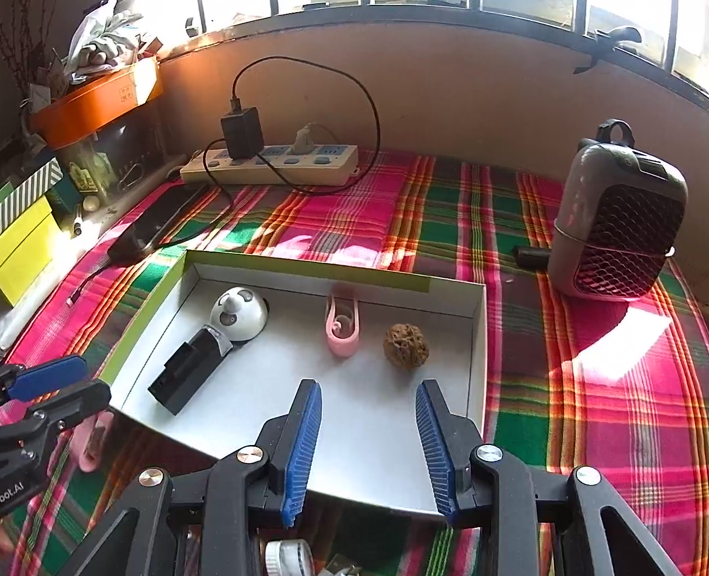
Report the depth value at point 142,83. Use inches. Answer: 15.4
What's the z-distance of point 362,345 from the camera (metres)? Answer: 0.227
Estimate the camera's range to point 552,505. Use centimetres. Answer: 5.8
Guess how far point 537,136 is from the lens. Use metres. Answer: 0.373
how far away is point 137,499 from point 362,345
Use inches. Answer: 7.2
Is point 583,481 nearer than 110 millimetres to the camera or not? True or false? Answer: true
